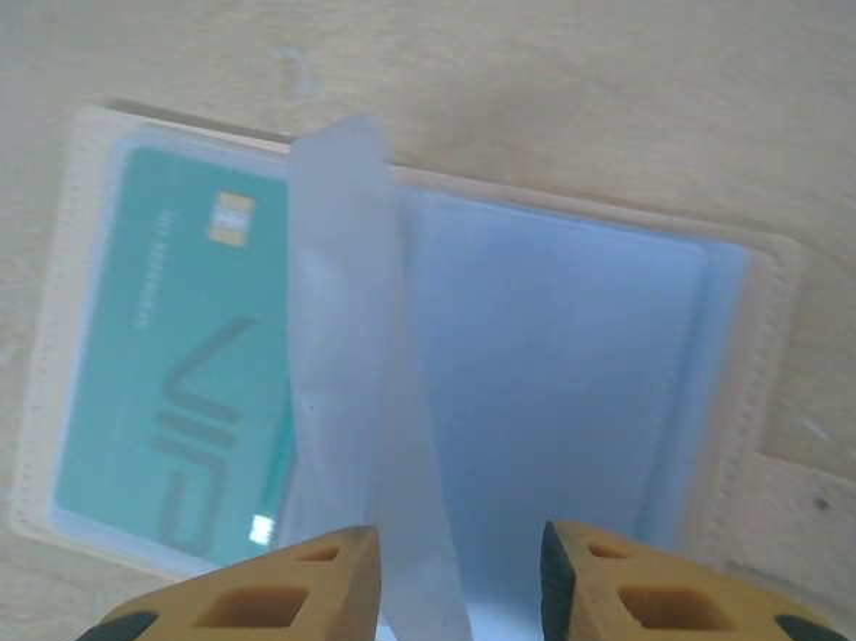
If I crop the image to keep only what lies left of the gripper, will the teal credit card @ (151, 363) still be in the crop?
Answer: yes
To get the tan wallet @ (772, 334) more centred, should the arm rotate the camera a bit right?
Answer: yes
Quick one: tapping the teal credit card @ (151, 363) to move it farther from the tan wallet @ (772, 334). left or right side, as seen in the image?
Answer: right
